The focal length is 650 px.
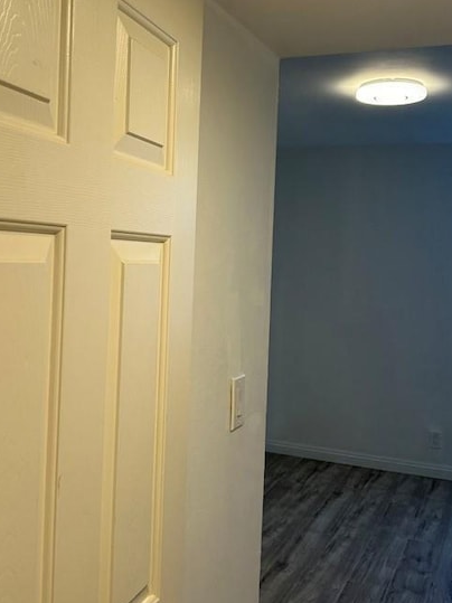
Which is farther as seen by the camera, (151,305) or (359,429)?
(359,429)

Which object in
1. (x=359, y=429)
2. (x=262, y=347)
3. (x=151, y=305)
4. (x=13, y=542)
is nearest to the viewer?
(x=13, y=542)

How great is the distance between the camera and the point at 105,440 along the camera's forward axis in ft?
3.02

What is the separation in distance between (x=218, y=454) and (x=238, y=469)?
0.54ft

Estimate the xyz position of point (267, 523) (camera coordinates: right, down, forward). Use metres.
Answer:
(0.26, 1.36, 4.07)

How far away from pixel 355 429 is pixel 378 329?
0.81 meters

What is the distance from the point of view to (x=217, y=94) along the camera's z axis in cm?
140

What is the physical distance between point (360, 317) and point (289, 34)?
12.2 feet

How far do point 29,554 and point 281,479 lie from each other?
4.21 metres

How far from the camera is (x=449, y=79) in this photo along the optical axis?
9.77 feet

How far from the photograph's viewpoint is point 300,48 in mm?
1657

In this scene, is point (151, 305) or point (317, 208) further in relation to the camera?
point (317, 208)

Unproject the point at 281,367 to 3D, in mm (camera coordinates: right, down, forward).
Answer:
(452, 535, 5341)

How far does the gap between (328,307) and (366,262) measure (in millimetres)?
464

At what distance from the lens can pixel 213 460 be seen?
1504mm

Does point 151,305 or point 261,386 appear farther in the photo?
point 261,386

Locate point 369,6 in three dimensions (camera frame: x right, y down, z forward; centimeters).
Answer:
(30, -62, 132)

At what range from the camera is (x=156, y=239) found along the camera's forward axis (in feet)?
3.34

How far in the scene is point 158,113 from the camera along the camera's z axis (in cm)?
99

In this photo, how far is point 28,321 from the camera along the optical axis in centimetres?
74

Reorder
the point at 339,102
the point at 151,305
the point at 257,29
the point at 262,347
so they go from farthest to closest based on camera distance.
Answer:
1. the point at 339,102
2. the point at 262,347
3. the point at 257,29
4. the point at 151,305

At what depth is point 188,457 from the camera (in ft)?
4.51

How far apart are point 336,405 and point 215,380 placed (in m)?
3.86
